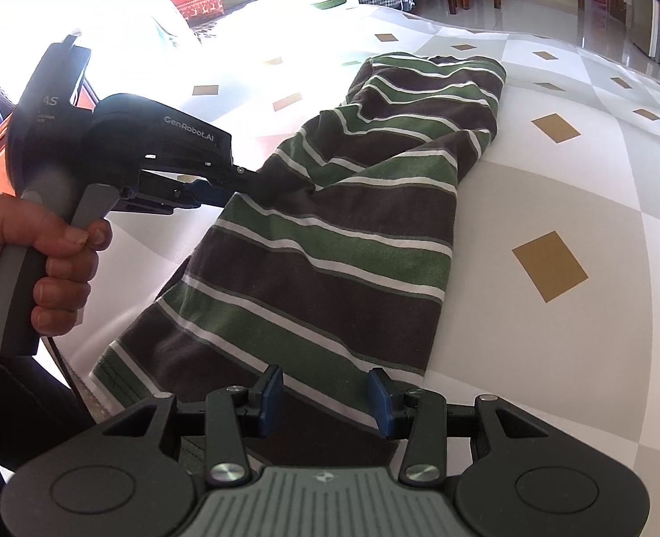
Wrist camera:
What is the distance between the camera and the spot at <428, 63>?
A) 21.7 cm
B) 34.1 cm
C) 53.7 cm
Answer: B
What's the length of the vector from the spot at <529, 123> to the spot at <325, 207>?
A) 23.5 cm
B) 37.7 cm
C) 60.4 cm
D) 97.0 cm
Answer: A
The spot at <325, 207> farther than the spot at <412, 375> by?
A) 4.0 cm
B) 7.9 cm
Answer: B
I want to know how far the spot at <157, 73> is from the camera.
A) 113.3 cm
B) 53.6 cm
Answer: B
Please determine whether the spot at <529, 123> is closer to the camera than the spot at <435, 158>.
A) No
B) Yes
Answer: A
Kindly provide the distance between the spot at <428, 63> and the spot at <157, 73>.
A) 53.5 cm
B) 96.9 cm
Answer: A
